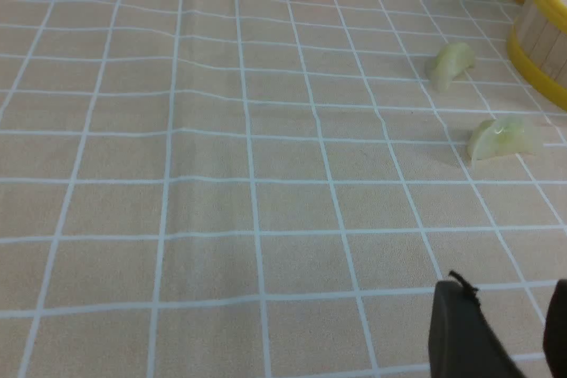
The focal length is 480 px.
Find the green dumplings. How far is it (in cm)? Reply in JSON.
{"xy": [450, 65], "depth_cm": 42.3}
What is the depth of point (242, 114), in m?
0.32
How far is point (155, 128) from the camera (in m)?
0.30
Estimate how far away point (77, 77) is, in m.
0.32
